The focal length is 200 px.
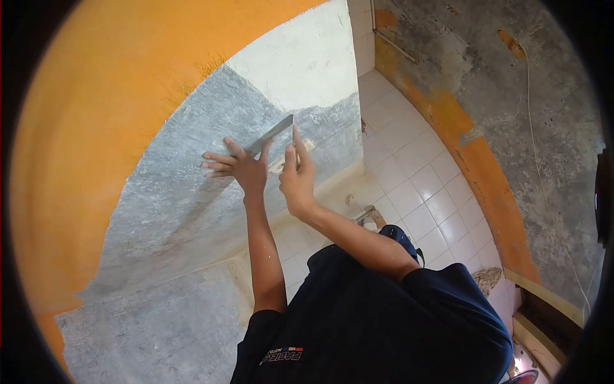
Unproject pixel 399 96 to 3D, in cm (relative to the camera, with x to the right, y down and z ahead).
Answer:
(96.1, -110.0, 175.5)

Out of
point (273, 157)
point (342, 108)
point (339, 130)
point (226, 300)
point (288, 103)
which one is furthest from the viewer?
point (226, 300)

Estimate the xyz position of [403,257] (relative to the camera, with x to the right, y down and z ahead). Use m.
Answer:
(0.184, 0.117, 0.348)

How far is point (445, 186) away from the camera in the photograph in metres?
1.686

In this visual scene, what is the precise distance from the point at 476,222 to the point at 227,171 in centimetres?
223.9

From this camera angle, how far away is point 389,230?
21.42 inches

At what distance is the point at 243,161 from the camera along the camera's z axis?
0.430m

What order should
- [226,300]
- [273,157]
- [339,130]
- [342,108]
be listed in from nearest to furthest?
[342,108] → [273,157] → [339,130] → [226,300]

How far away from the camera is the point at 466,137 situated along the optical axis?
1.214 m

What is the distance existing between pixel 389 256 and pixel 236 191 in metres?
0.487

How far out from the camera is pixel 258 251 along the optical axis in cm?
40.6

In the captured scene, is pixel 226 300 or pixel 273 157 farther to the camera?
pixel 226 300

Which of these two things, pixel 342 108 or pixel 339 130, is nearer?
pixel 342 108

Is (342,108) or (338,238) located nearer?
(338,238)

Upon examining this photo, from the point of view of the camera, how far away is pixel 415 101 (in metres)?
1.620

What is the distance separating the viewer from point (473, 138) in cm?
113.3

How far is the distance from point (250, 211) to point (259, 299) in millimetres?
200

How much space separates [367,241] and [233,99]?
0.335 m

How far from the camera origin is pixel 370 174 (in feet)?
6.313

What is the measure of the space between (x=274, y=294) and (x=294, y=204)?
198mm

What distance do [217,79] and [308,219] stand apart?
27.8 centimetres

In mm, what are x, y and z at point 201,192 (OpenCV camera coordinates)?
(-288, -17, 467)

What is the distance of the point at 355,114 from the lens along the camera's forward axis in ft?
1.814
